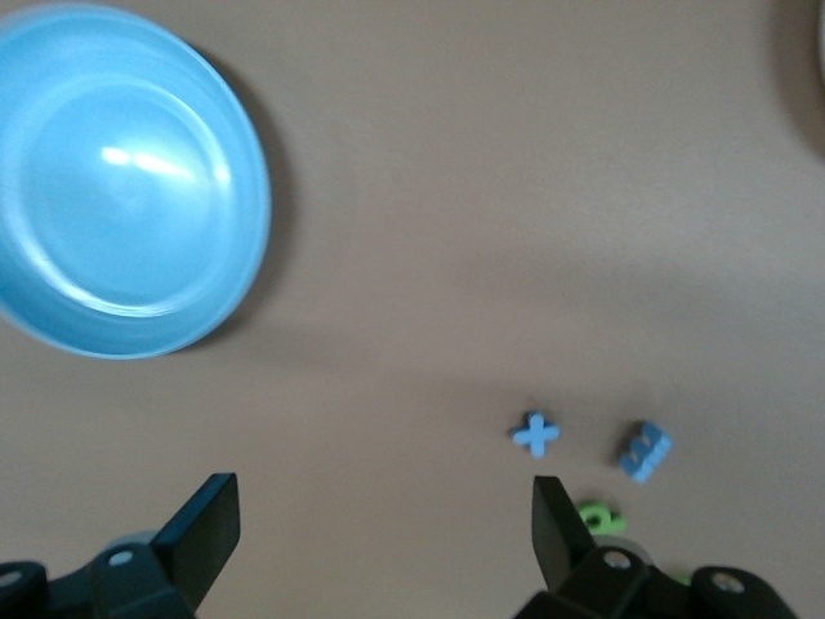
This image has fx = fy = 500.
<question>I need the approach-axis distance from the fingertips to the blue plate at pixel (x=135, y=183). (in cm)</question>
<answer>15.3 cm more.</answer>
<question>Say the depth of the blue cross-shaped letter at pixel (x=536, y=432). (in cm)</question>
<answer>It's 33.0 cm away.</answer>
<question>Could you tell me how far to the left or right the blue plate is from the fingers in cm?</question>
<answer>Just about 16.3 cm left.</answer>
